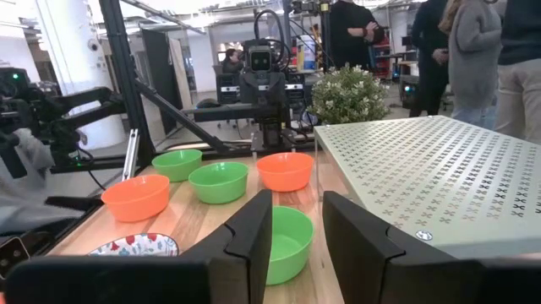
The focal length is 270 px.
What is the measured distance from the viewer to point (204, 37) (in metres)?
4.122

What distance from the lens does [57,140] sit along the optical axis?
0.736m

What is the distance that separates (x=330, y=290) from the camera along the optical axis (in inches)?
11.68

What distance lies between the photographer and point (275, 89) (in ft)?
1.906

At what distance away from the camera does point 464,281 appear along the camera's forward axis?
0.126ft

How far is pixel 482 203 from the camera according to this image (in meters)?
0.197

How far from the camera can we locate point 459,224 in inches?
6.91

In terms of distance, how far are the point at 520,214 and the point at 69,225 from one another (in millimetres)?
596

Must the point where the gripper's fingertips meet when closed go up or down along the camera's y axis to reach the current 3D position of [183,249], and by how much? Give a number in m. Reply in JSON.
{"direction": "down", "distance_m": 0.116}

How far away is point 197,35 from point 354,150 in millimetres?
4351

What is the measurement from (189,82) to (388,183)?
4371mm

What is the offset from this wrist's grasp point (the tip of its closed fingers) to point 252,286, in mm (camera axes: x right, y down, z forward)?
(-15, 13, -44)

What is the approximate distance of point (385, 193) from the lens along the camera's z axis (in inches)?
8.44

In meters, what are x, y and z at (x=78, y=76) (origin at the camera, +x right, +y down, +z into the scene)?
(-2.380, -0.964, 3.372)

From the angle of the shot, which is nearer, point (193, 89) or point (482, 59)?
point (482, 59)

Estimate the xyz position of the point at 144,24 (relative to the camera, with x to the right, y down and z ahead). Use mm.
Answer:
(-1842, -1903, 4011)

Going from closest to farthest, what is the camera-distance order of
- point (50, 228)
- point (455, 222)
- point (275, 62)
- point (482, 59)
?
point (455, 222), point (50, 228), point (275, 62), point (482, 59)

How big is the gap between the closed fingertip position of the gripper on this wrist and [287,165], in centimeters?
50.1

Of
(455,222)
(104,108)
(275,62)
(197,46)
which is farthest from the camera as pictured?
(197,46)

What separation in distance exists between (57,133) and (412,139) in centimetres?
84.4

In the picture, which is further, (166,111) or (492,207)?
(166,111)

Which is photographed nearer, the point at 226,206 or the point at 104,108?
the point at 226,206

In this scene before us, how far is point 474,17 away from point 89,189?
2.133 meters

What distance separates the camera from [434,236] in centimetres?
16.5

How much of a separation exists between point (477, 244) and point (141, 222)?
45.8 centimetres

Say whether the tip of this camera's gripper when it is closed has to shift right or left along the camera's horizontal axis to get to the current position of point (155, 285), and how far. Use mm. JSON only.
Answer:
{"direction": "left", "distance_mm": 26}

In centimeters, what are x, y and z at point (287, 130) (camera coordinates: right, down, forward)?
(5.3, -7.1, 82.4)
